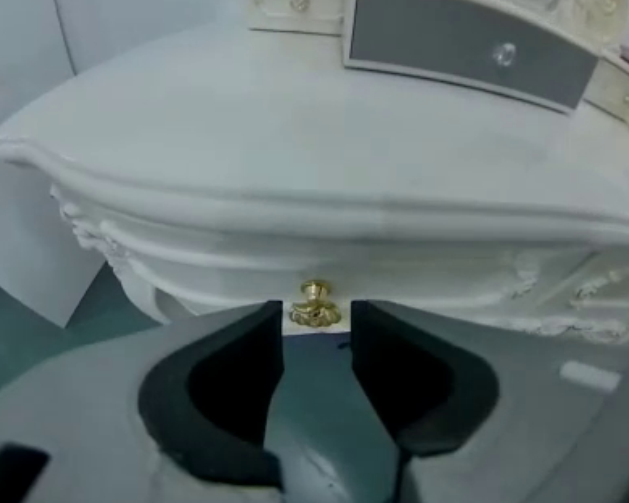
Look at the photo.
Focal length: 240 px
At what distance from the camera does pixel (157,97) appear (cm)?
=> About 12.2 cm from the camera.
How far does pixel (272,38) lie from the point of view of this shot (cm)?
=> Somewhere near 21.1 cm.
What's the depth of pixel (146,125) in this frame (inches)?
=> Somewhere near 4.1 in.
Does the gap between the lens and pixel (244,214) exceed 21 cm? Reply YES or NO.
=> NO
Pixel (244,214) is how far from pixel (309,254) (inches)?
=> Straight line: 1.4 in.
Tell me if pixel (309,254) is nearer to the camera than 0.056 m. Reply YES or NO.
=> NO
